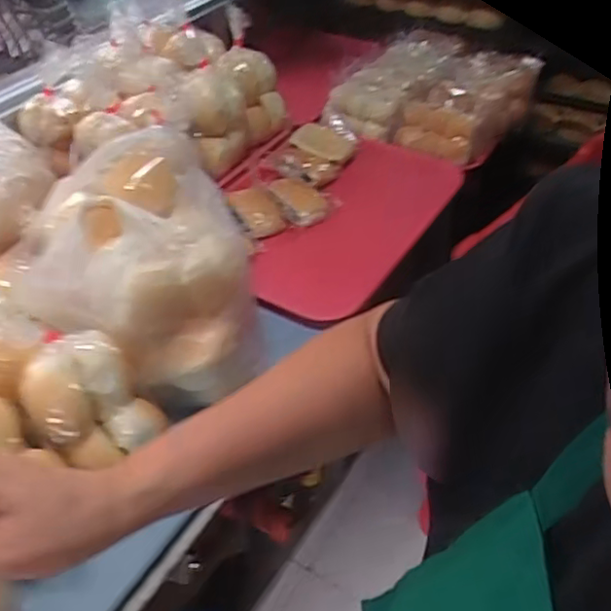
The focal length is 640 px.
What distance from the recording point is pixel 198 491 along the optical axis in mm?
366

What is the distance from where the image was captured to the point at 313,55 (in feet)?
3.97

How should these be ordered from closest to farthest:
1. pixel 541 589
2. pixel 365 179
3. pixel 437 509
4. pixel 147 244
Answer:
pixel 541 589, pixel 437 509, pixel 147 244, pixel 365 179

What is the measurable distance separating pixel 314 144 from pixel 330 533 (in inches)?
30.84

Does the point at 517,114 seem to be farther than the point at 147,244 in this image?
Yes

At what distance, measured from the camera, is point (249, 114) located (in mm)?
1073

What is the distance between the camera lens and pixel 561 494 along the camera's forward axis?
24.9 centimetres

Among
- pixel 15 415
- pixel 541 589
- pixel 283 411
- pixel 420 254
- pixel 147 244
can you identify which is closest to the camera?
pixel 541 589

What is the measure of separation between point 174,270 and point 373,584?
3.178 feet

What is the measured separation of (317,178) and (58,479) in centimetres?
75.7

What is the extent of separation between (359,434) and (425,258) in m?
0.54

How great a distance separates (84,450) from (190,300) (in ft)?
0.57

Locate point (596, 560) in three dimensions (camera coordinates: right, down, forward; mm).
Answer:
(109, 96, 240)

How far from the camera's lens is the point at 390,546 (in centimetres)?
135.4

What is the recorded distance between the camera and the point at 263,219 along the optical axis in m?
0.91

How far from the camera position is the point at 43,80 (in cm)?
95.3

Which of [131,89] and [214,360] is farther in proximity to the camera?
[131,89]

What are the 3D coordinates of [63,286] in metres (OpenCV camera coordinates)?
(-0.226, -0.018, 0.599)

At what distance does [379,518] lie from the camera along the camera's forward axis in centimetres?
135.6

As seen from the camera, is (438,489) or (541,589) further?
(438,489)

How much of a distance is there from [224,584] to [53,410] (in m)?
0.78

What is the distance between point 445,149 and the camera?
105.2cm

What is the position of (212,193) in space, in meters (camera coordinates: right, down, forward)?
(-0.102, -0.123, 0.701)
